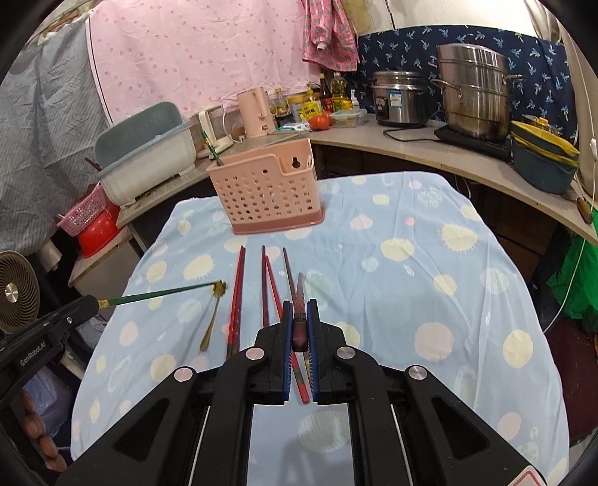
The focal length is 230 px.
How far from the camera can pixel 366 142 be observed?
706mm

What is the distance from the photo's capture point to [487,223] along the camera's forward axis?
1.814 ft

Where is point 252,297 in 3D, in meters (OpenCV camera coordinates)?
(-0.068, 0.064, 0.318)

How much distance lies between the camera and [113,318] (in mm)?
331

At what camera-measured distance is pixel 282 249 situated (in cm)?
38.4

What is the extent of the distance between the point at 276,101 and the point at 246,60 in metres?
0.305

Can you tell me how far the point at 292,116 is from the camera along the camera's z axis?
1.078 meters

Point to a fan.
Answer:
(17,292)

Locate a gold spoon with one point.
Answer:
(211, 325)

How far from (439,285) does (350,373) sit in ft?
0.806

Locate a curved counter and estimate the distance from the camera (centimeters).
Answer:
(411, 149), 59.6 centimeters

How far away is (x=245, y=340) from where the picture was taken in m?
0.264

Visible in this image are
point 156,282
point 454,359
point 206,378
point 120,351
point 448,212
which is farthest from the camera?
point 156,282

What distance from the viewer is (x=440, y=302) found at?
0.237 metres

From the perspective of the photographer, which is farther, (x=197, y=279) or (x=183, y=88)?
(x=183, y=88)

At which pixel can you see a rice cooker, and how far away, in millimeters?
(400, 97), 725 millimeters

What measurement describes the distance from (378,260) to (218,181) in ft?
0.993

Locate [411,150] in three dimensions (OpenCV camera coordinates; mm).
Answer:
(330, -303, 591)

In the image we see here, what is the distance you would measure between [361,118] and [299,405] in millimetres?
1078

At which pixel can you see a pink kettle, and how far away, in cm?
(254, 111), 90.5 cm

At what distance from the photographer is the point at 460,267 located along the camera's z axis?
0.859ft

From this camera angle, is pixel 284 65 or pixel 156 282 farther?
pixel 284 65

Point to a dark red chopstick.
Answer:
(299, 299)
